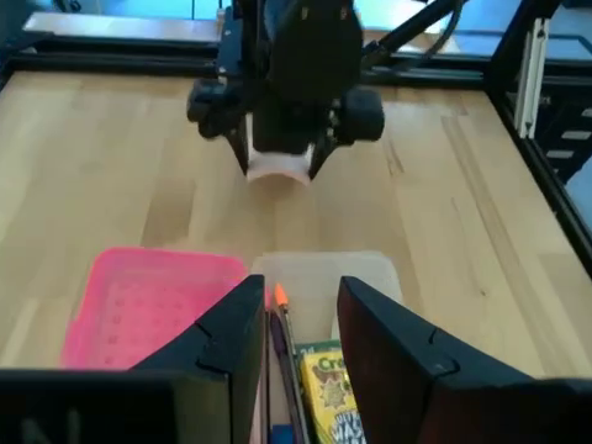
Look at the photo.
Comparing how far the crayon box located at (x=327, y=394) and the surface at (x=586, y=373) are from the camera, the nearer is the crayon box located at (x=327, y=394).
The camera sees the surface at (x=458, y=45) at a depth of 708 millimeters.
Between the surface at (x=561, y=67) and the surface at (x=415, y=419), the one closer to the camera is the surface at (x=415, y=419).
